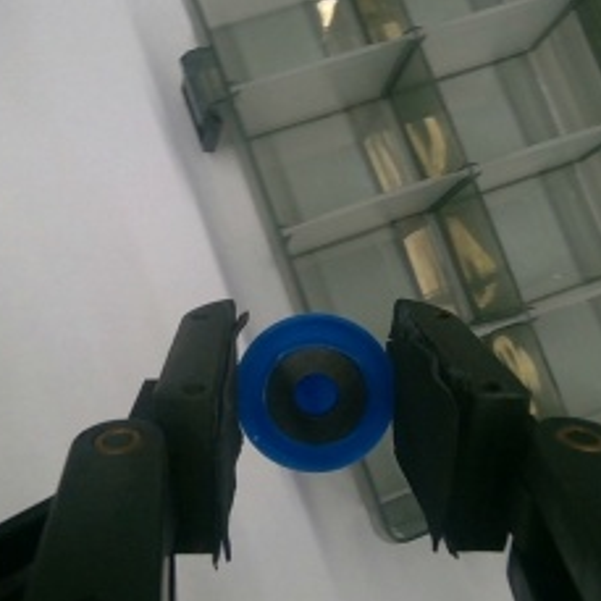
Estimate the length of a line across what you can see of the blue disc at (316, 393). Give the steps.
True size ~ 2.5 cm
Endpoints: (316, 316), (316, 471)
Size in pixels = 471 - 316 = 155 px
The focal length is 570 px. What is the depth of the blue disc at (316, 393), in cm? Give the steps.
Depth = focal length * true size / size in pixels = 570 * 2.5 / 155 = 9.2 cm
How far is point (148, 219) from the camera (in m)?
0.213
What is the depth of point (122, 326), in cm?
20.8
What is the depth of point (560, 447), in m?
0.064
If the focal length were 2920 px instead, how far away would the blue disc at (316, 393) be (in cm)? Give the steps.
Depth = focal length * true size / size in pixels = 2920 * 2.5 / 155 = 47.1 cm
